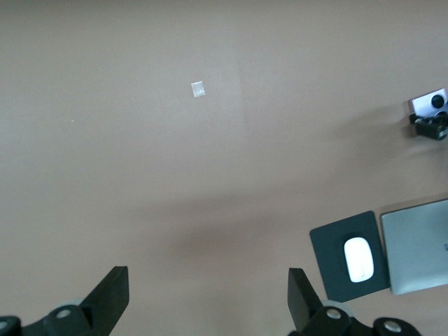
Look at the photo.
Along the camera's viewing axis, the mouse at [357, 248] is 62.9 cm out.
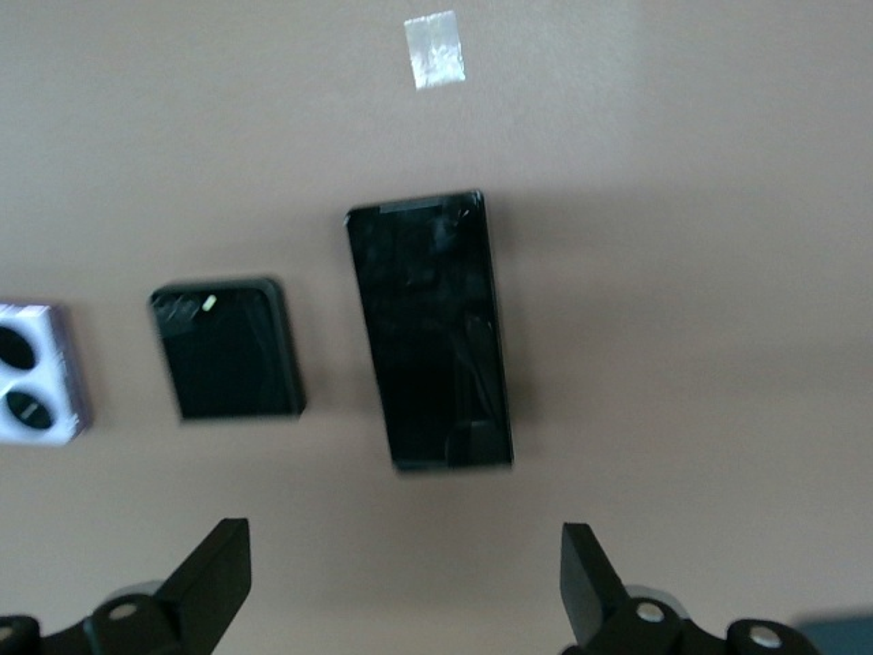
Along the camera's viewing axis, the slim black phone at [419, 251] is 26.7 cm out.
